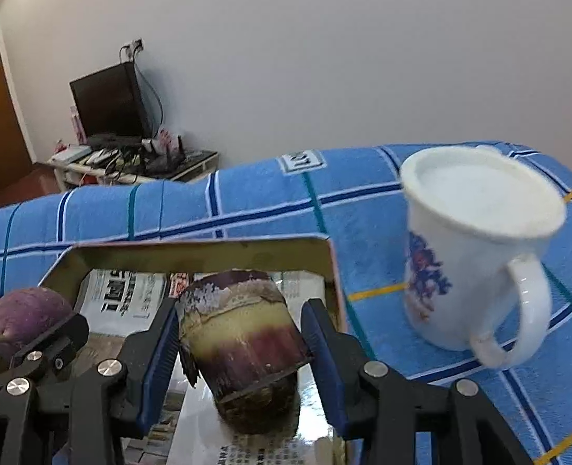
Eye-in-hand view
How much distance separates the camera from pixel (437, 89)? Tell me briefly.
About 88.1 cm.
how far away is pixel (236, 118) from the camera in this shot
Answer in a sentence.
It's roughly 135.7 cm from the lens.
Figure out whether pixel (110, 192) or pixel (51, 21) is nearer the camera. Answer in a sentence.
Pixel (110, 192) is the nearer one.
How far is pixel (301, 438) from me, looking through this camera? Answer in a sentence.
Its depth is about 13.6 cm.
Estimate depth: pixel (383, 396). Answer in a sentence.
The camera is 6.8 cm from pixel (383, 396).
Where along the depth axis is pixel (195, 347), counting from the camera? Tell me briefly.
Around 9.0 cm.
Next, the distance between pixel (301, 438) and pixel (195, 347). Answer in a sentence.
It's about 8.9 cm.
